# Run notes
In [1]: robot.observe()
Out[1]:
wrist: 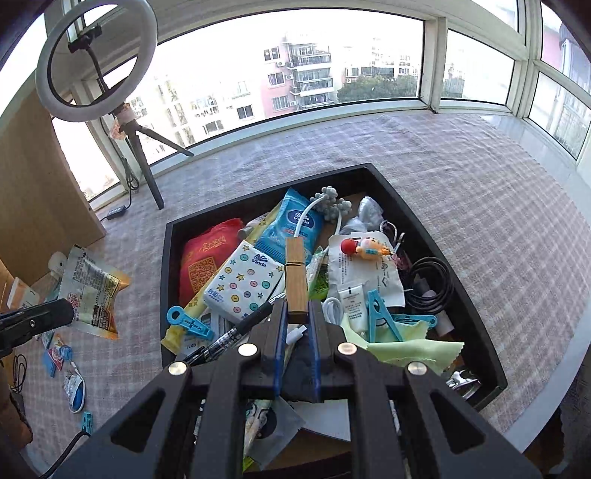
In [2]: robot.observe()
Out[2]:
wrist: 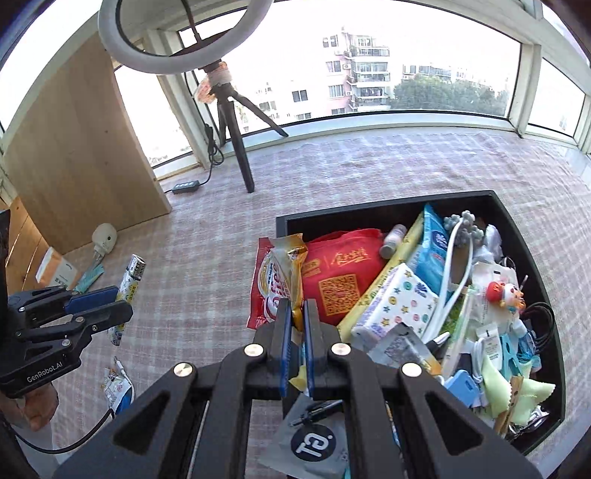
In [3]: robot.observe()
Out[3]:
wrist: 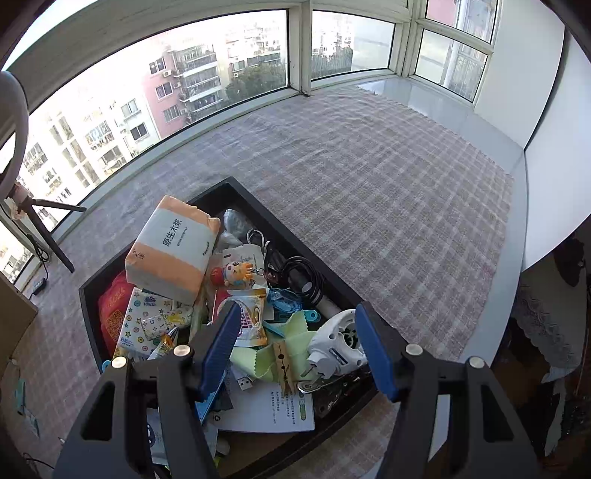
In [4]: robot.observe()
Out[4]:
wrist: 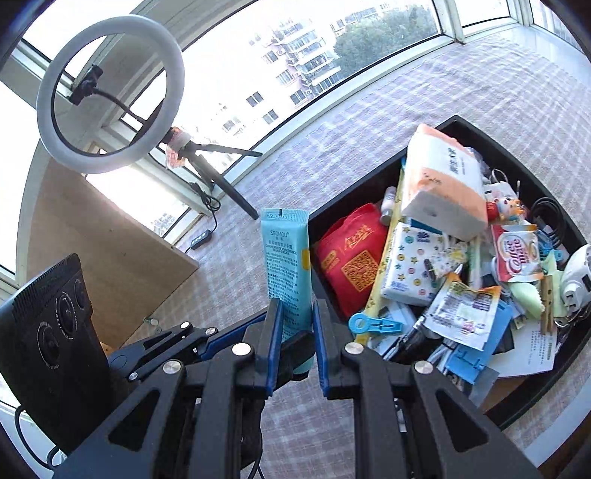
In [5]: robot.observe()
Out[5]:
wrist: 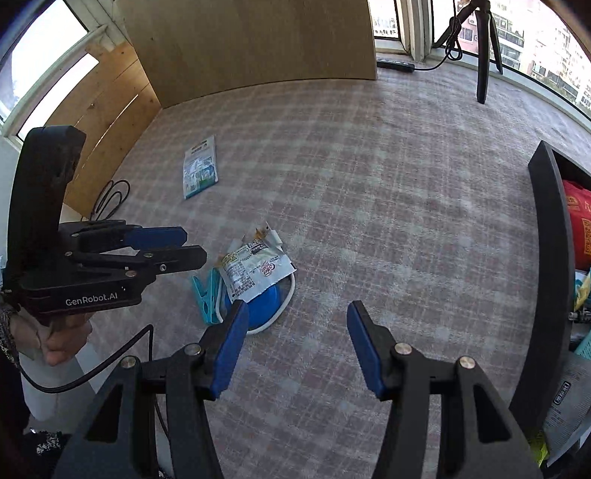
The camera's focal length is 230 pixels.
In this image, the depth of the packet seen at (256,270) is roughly 18.7 centimetres.
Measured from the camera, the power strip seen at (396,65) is 26.7 centimetres away.
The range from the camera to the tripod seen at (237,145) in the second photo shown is 33.4 centimetres.
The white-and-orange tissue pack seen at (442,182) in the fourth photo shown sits 16.5 centimetres from the camera.
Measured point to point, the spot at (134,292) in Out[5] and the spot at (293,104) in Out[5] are 31.0 centimetres apart.
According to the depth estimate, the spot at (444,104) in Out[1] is 55.3 centimetres from the camera.
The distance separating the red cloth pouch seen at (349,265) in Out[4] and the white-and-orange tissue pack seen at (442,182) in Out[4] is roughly 13.1 centimetres.
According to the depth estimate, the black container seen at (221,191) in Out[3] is 33.7 centimetres from the camera.
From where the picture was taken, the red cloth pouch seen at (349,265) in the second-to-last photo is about 24.6 centimetres away.
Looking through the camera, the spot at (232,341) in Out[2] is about 23.7 centimetres away.
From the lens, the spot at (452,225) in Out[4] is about 18.1 centimetres away.
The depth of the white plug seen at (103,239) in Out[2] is 34.4 centimetres.
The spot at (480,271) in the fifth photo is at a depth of 14.4 centimetres.
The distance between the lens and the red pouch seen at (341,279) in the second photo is 21.0 centimetres.
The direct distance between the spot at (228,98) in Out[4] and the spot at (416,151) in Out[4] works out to 38.4 centimetres.
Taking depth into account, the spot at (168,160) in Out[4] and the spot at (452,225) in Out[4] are 40.7 centimetres apart.
